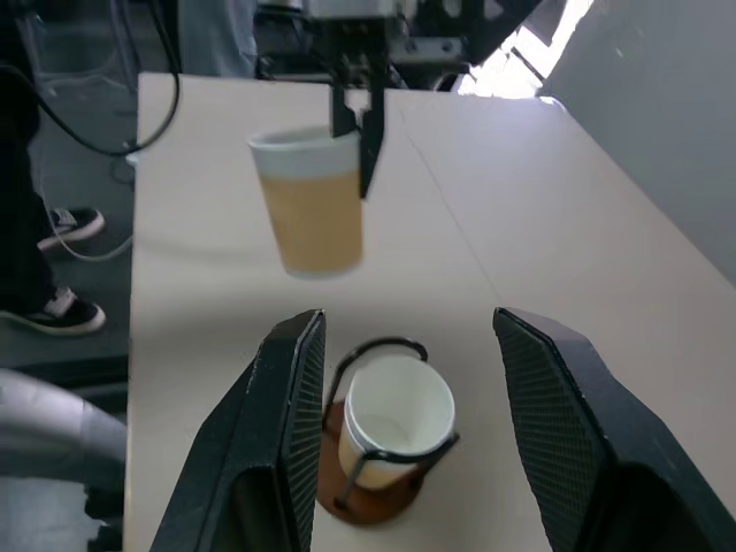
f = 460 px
Of point (82, 415) and point (445, 399), the one with the larger depth is point (82, 415).
Of point (150, 194) and point (306, 452), the one with the larger depth is point (150, 194).
Of point (85, 336) and point (510, 388), the one with the larger depth is point (85, 336).
The distance between the camera and point (588, 477) comes out to 6.2 centimeters.
The distance of point (150, 194) from point (82, 415) is about 25.8 centimeters.
